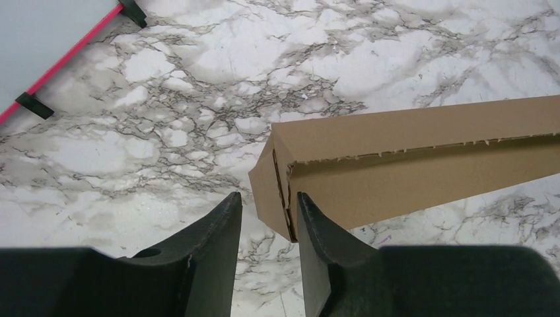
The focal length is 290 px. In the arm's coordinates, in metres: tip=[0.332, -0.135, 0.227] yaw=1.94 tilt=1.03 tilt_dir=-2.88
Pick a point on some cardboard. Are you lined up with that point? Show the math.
Cardboard: at (382, 165)
Spot straight below the gripper: (243, 202)
Offset right in the picture: about 0.091 m
Offset up in the picture: about 0.025 m
Picture right, in the arm's axes = (cos(yaw), sin(yaw)) = (cos(1.94), sin(1.94)) = (-0.361, 0.933)
Picture up, in the arm's axes = (-sin(yaw), cos(yaw)) = (-0.933, -0.361)
Move = offset right * picture right + offset up * picture up = 0.091 * (-0.361, 0.933) + 0.025 * (-0.933, -0.361) = (-0.056, 0.076) m
Goal = tip + move = (0.332, -0.135) + (-0.056, 0.076) = (0.276, -0.059) m
Length of the move = sqrt((-0.056)^2 + 0.076^2) = 0.094 m
Lined up (within 0.02 m)? 0.094 >= 0.02, so no
